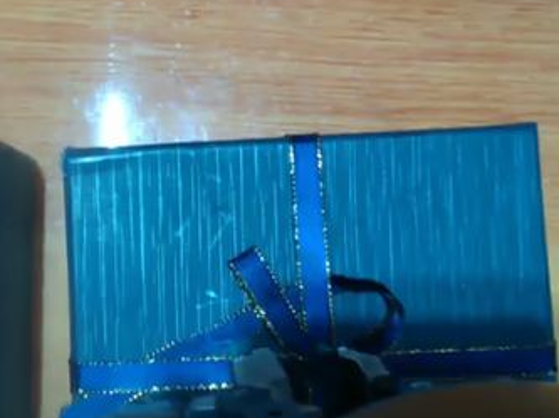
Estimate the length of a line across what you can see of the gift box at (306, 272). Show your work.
Real size ~ 14.9 cm
Edges: (70, 291), (545, 254)
Size in the image = sqrt((545 - 70)**2 + (291 - 254)**2) = 476 px
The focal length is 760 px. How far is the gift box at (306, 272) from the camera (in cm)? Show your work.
Depth = focal length * real size / size in the image = 760 * 14.9 / 476 = 23.8 cm
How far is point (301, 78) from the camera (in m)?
0.275
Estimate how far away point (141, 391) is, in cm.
23.6
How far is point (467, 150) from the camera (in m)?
0.238
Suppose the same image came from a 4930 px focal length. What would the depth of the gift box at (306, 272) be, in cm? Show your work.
Depth = focal length * real size / size in the image = 4930 * 14.9 / 476 = 154.3 cm
